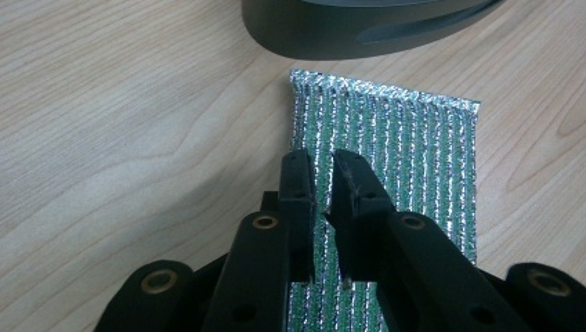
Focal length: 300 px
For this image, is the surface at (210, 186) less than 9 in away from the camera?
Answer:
yes
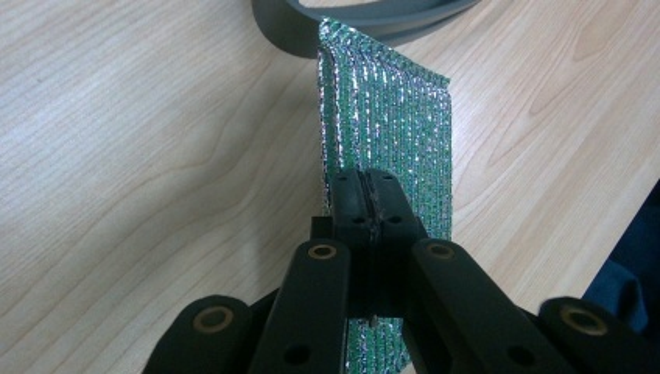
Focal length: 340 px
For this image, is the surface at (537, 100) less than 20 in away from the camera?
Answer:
yes
